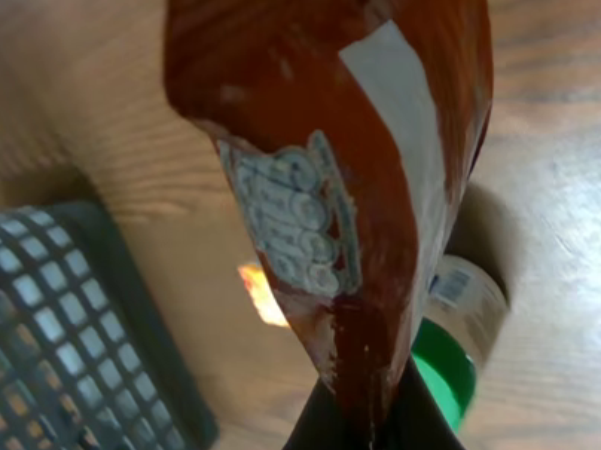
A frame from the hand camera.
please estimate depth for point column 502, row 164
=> around 23.5 centimetres
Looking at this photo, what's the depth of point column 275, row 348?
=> around 43.5 centimetres
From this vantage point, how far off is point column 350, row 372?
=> around 6.8 centimetres
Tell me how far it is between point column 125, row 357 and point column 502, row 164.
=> around 40.6 centimetres
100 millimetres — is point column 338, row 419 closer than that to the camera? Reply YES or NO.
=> YES
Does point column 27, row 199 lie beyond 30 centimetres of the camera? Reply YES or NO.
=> YES
